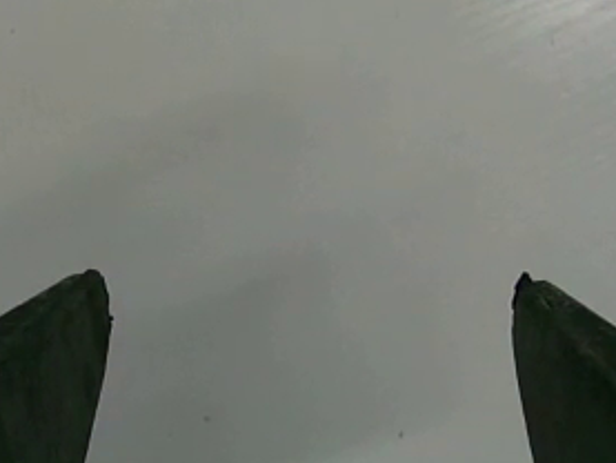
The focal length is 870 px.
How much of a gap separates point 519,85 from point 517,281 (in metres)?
0.069

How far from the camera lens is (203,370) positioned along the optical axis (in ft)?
1.078

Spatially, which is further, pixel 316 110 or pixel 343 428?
pixel 343 428

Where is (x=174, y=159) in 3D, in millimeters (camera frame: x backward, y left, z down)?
(-313, 47, -26)

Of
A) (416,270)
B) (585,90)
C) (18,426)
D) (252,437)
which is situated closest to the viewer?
(18,426)

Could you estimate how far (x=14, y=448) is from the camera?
109 millimetres

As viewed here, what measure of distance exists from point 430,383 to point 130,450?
0.117m

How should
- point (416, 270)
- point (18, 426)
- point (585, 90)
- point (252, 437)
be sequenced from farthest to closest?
point (252, 437) → point (416, 270) → point (585, 90) → point (18, 426)

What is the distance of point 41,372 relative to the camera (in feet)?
0.388

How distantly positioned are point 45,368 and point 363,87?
7.87 inches

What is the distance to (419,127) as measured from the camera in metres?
0.299

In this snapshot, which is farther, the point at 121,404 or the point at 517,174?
the point at 121,404

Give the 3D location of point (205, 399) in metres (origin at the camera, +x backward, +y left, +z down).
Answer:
(-0.331, 0.038, 0.062)

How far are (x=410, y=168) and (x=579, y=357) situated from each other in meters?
0.197

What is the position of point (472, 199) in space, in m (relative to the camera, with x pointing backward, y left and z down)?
(-0.302, -0.058, -0.011)

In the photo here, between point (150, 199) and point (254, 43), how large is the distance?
0.068 meters

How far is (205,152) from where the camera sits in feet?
1.021

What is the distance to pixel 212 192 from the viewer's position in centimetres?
31.4

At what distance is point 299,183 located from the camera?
309 mm

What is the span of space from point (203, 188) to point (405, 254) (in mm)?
76

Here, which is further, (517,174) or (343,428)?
(343,428)

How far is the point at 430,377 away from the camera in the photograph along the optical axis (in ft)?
1.041

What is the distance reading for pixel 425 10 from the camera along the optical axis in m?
0.291
